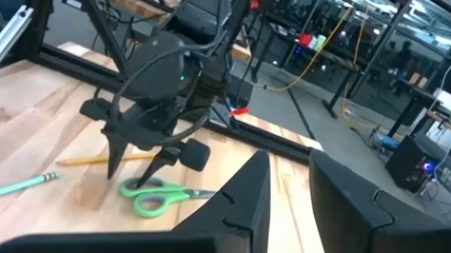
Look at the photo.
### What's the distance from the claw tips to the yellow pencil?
44.7cm, roughly.

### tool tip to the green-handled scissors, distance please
Around 40.3cm, I'd say.

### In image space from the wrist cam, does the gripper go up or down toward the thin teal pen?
Camera frame says down.

